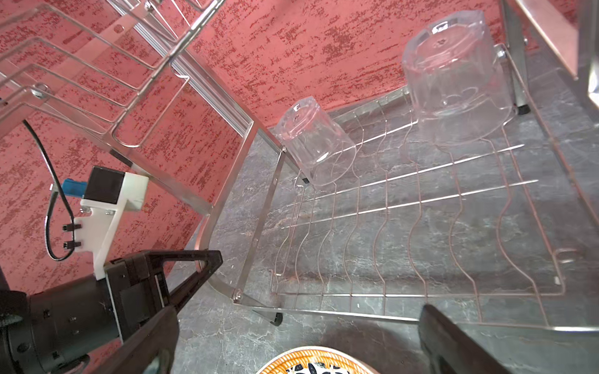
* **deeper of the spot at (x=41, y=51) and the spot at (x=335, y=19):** The spot at (x=41, y=51)
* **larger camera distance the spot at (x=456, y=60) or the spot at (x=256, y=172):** The spot at (x=256, y=172)
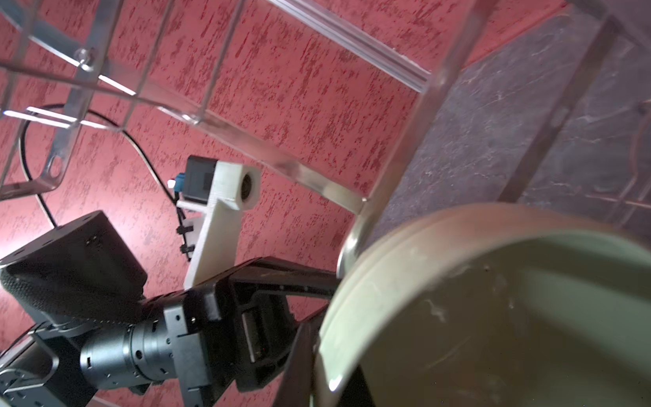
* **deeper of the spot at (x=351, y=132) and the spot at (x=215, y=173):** The spot at (x=351, y=132)
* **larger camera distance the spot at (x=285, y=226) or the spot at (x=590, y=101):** The spot at (x=285, y=226)
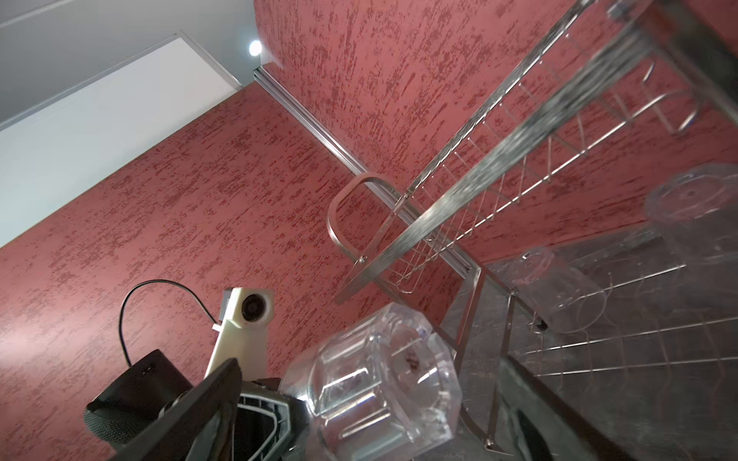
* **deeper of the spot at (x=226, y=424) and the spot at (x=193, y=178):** The spot at (x=193, y=178)
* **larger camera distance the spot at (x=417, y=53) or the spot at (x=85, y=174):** The spot at (x=85, y=174)
